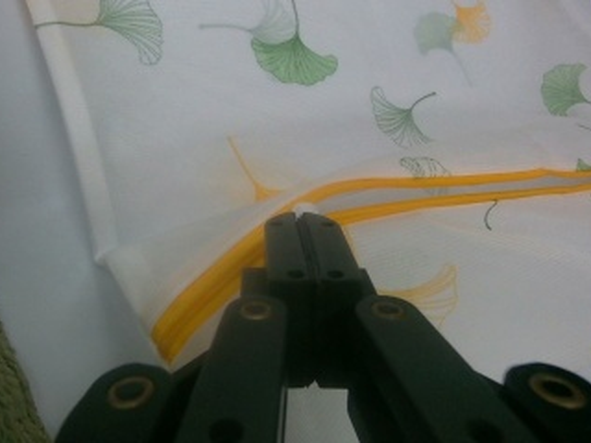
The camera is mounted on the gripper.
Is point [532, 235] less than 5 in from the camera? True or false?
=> False
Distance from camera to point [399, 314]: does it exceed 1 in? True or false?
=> True
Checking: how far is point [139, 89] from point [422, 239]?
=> About 6.7 in
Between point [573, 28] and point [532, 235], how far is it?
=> About 8.6 in
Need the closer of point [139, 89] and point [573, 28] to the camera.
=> Point [139, 89]
